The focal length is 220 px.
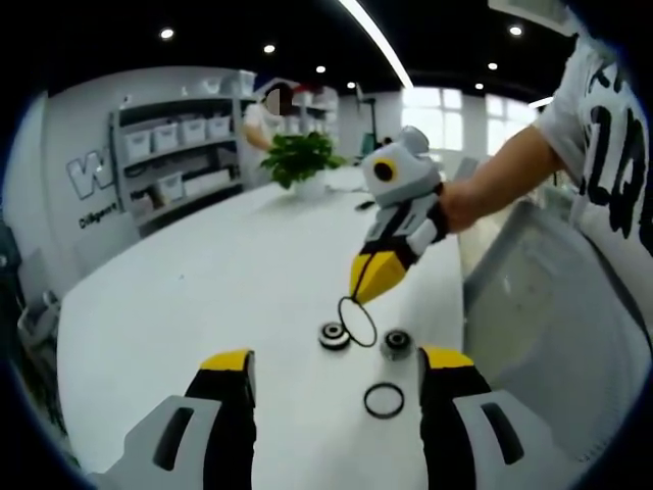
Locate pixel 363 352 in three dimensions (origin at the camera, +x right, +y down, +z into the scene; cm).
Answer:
(3.9, 13.1, 25.5)

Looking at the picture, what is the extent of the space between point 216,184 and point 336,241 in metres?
2.431

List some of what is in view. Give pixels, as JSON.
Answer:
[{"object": "loose ring", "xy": [385, 399]}, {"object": "held ring", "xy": [357, 322]}]

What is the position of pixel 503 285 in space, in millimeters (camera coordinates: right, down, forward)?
(279, 57, 273)

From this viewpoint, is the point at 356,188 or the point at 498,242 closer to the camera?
the point at 498,242

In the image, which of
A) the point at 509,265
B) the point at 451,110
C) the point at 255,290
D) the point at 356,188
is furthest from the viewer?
the point at 451,110

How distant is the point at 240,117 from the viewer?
198.7cm

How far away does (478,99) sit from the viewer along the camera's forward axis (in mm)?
3265

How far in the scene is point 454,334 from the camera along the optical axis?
0.259m

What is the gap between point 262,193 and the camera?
118.8 cm

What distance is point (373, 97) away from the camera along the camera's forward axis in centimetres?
446.5

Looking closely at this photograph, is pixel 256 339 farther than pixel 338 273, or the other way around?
pixel 338 273

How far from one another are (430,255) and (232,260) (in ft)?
1.530

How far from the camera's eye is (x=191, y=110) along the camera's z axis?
5.775ft

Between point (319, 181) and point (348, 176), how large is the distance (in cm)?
59.8

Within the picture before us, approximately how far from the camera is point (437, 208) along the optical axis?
194 millimetres

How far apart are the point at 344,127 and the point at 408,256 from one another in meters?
5.634

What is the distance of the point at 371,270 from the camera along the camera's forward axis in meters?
0.176
